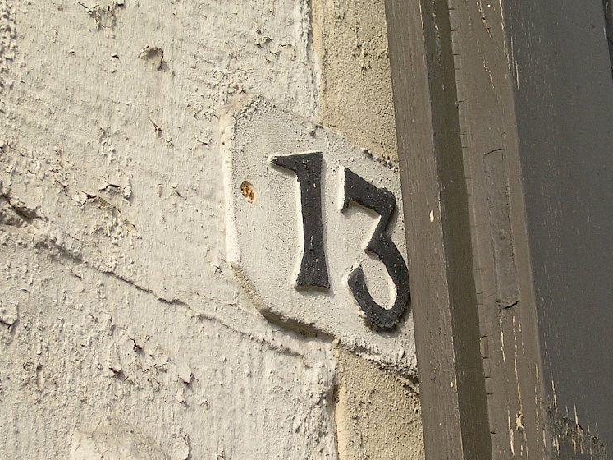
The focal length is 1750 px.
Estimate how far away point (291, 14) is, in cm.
97.7
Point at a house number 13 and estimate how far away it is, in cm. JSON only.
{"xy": [375, 244], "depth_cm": 95.0}
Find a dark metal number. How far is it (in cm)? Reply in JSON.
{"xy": [379, 251], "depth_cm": 95.1}
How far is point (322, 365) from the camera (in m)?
0.92
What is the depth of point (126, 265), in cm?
84.9
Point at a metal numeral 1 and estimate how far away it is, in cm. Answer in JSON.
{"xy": [308, 217], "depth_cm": 92.2}
